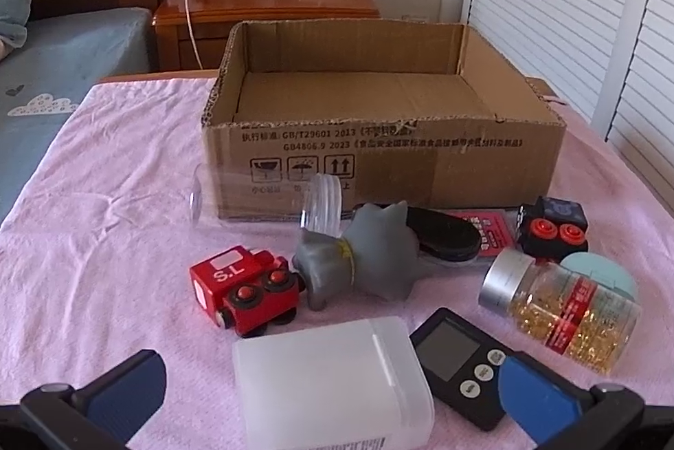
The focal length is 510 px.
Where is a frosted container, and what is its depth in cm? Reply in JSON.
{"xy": [337, 394], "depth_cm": 21.6}
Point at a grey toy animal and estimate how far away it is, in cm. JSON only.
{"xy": [375, 257], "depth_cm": 28.8}
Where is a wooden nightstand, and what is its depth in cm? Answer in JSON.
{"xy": [219, 9], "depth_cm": 98.0}
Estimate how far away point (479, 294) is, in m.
0.29
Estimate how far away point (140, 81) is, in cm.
54.5
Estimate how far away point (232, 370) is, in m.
0.27
